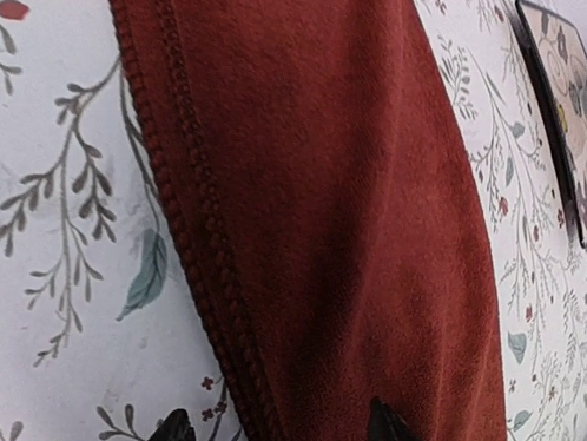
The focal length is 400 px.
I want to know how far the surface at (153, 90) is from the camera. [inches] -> 4.4
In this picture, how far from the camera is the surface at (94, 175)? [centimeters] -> 10.2
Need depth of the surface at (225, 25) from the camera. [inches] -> 4.8
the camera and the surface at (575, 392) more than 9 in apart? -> yep
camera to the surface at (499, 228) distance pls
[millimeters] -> 215
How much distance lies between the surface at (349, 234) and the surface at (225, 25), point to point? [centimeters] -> 8.1
